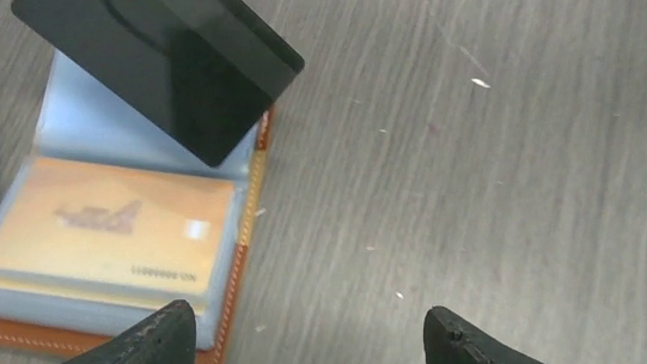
- Based on the image, should the gripper go right or left to line up with the yellow card at (x=110, y=225)?
- Left
- Moving left or right — which one takes the gripper toward the black card at (x=146, y=22)?
- Left
- The yellow card at (x=110, y=225) remains still. In the picture, must the black card at (x=146, y=22) travel down or up to get to it?
- Down
